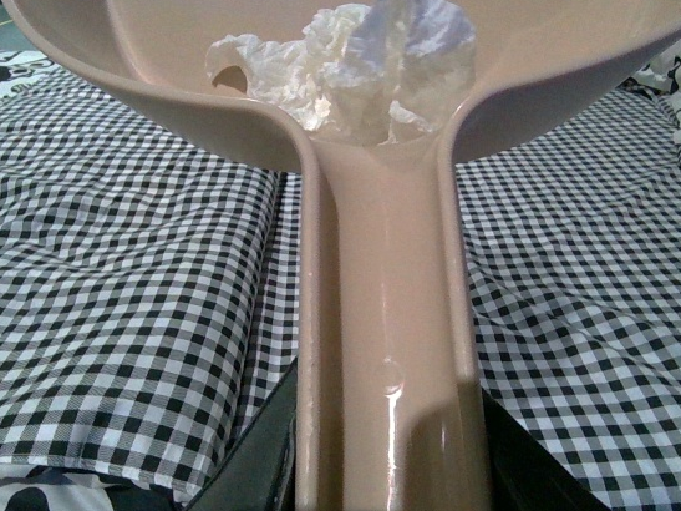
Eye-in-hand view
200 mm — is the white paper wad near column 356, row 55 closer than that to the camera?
yes
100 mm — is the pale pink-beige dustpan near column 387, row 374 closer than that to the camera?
yes
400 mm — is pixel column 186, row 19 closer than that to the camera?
yes
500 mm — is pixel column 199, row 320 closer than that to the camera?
yes
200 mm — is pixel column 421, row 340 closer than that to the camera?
yes
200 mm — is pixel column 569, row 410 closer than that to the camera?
no
